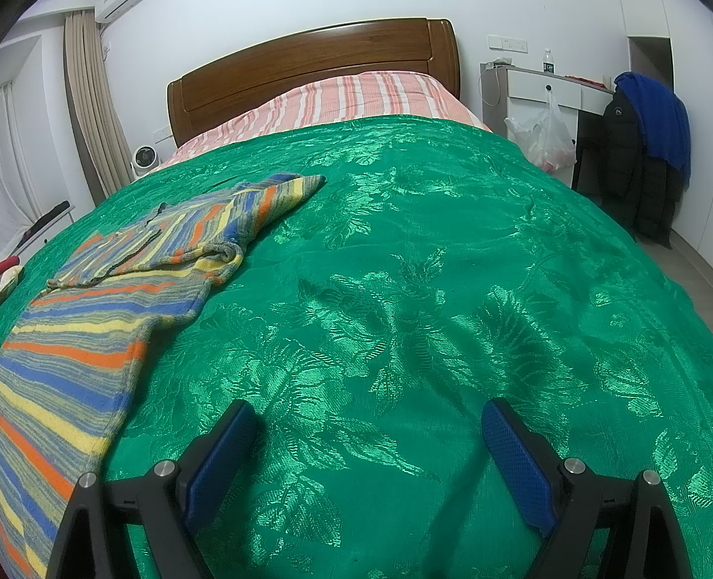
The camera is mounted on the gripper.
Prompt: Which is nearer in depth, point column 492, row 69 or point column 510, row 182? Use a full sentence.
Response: Of point column 492, row 69 and point column 510, row 182, the one in front from the camera's view is point column 510, row 182.

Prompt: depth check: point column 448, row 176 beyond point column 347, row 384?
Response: yep

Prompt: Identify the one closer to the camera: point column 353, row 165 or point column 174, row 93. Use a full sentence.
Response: Between point column 353, row 165 and point column 174, row 93, the one that comes first in depth is point column 353, row 165.

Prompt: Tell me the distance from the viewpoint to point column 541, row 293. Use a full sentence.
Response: The estimated depth of point column 541, row 293 from the camera is 0.134 metres.

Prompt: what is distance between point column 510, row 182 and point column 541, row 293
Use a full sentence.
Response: The actual distance between point column 510, row 182 and point column 541, row 293 is close to 0.190 metres.

